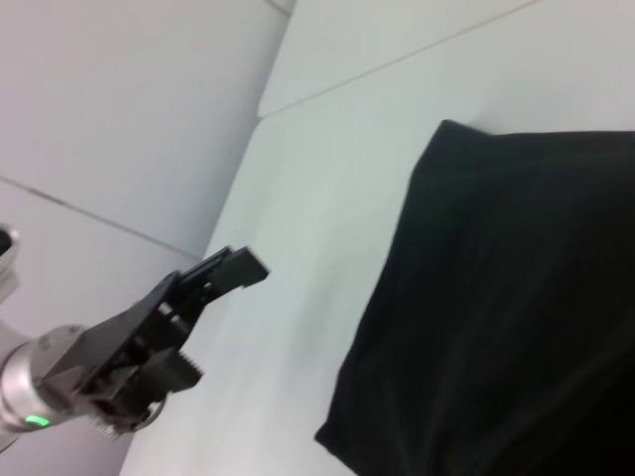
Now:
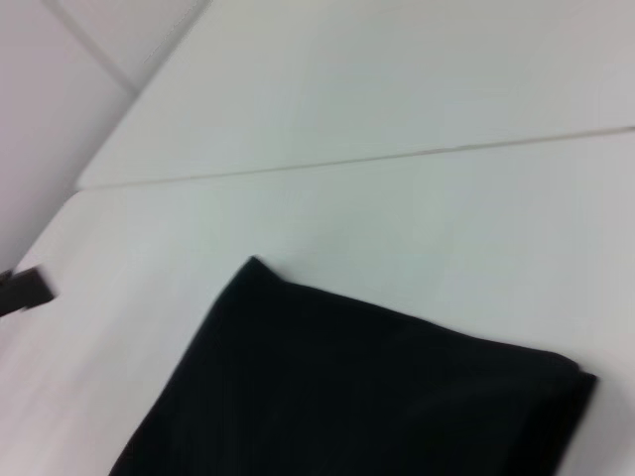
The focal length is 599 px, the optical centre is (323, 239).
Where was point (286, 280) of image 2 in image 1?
[488, 133]
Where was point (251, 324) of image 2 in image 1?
[460, 186]
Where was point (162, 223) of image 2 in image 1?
[345, 122]
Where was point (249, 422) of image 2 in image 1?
[482, 274]
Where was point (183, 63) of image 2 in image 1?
out of view
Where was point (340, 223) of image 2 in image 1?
[536, 59]
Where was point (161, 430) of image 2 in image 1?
[396, 299]
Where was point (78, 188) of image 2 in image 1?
[261, 116]
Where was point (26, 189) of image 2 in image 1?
[218, 129]
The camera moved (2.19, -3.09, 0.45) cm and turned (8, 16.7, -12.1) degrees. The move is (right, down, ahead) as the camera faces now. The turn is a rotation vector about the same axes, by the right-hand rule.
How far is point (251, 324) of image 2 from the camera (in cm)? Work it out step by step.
In image 1: (460, 186)
Lens distortion: small
Corrected for the turn = (460, 186) rotated by (-8, -16.7, 12.1) degrees = (283, 281)
Parallax in y = 281 − 324 = -43 px
Pixels from centre = 281 − 239 = 42 px
Depth = (focal length × move down − pixels from centre × move ahead) / parallax = (599 × (-3.09) − 42 × 0.45) / (-43) = (-1850.91 − 18.9) / (-43) = -1869.81 / (-43) = 43.5 cm
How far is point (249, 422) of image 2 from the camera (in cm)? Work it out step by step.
In image 1: (482, 274)
Lens distortion: small
Corrected for the turn = (482, 274) rotated by (-8, -16.7, 12.1) degrees = (287, 371)
Parallax in y = 371 − 422 = -51 px
Pixels from centre = 371 − 239 = 132 px
Depth = (focal length × move down − pixels from centre × move ahead) / parallax = (599 × (-3.09) − 132 × 0.45) / (-51) = (-1850.91 − 59.4) / (-51) = -1910.31 / (-51) = 37.5 cm
